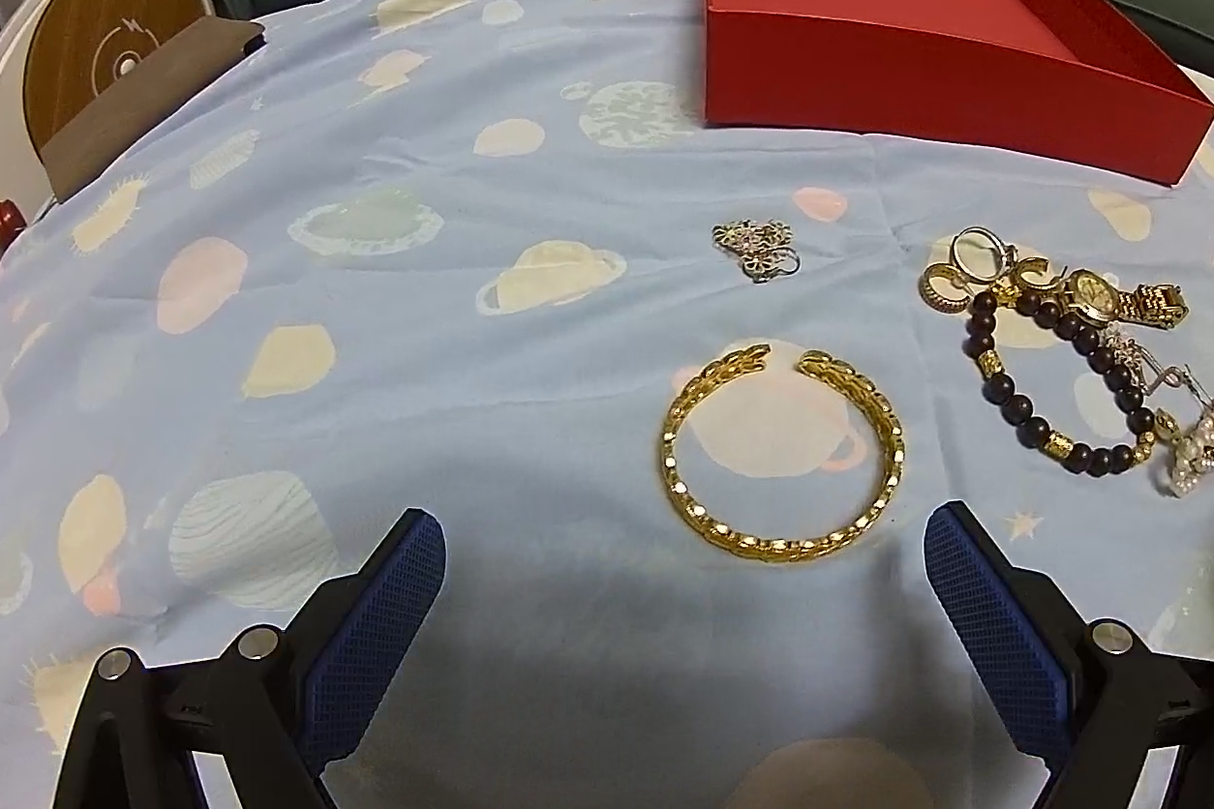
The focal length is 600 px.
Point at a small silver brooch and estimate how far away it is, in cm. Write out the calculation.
Position in the image: (759, 248)
Opposite edges: (727, 257), (793, 241)
Size in the image = sqrt((793 - 727)**2 + (257 - 241)**2) = 68 px
Actual size ~ 2.2 cm
Depth = focal length * actual size / size in the image = 600 * 2.2 / 68 = 19.4 cm
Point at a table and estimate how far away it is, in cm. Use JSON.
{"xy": [491, 318], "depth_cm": 16.6}
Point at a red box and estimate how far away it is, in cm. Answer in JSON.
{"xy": [936, 86], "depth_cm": 19.6}
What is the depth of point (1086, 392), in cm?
15.0
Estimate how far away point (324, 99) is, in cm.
25.5
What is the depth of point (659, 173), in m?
0.206
